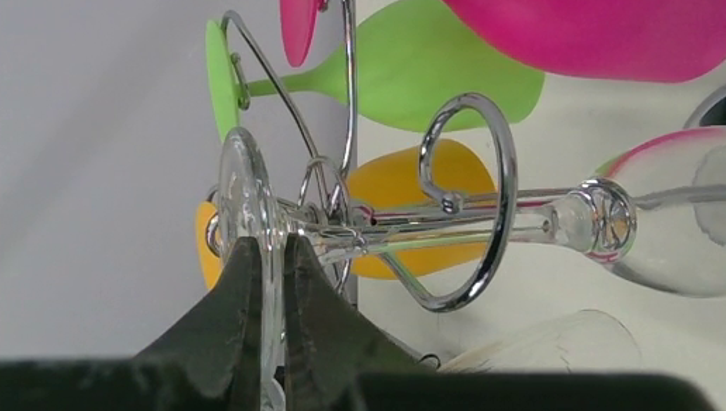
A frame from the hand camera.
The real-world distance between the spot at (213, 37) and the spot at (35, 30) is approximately 21.1 in.
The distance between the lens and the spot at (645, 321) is 20.1 in.
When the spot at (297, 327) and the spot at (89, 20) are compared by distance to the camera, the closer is the spot at (297, 327).
